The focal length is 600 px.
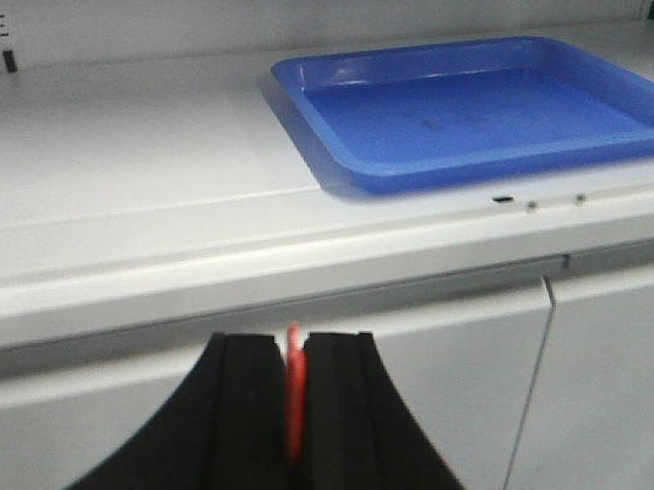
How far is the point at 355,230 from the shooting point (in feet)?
1.344

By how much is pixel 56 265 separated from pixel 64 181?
114 millimetres

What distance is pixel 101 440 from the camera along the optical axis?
0.404m

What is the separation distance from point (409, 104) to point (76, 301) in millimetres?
369

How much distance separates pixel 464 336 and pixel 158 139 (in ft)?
0.997

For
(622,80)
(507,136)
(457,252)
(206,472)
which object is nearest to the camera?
(206,472)

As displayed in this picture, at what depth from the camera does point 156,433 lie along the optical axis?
0.082 meters

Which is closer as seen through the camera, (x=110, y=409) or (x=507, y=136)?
(x=110, y=409)

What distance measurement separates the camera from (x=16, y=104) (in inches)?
22.72

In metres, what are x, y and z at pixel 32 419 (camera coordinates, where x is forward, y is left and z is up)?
(0.377, 0.186, -0.111)

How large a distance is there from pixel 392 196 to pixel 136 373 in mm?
215

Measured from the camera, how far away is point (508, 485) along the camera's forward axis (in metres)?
0.576

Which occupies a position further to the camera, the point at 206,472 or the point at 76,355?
the point at 76,355

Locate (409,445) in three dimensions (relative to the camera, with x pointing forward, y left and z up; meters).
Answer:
(0.085, -0.011, -0.028)

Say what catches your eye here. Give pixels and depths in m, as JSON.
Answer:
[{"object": "red spoon", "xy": [294, 390], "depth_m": 0.096}, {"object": "blue tray", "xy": [478, 107], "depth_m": 0.582}]

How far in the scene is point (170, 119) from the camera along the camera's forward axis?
0.553m

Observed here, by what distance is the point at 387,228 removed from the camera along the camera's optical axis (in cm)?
41.6

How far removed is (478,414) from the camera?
0.509m
